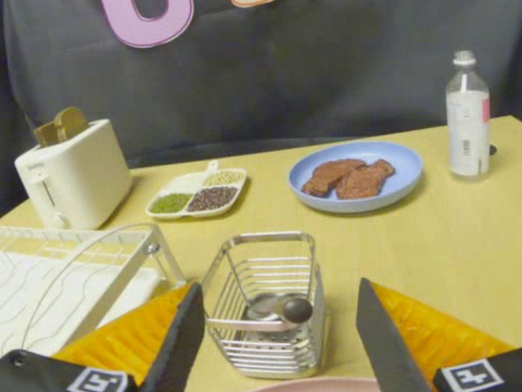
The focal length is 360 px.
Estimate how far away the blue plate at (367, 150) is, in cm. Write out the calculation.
Physical size ≈ 20.2 cm
Edges: (288, 176), (419, 176)
Size in pixels = 419 − 288 = 131 px
Distance from the camera = focal length × physical size / size in pixels = 360 × 20.2 / 131 = 55.5 cm
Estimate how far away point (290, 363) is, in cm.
22.5
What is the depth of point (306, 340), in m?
0.223
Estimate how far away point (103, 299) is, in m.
0.234
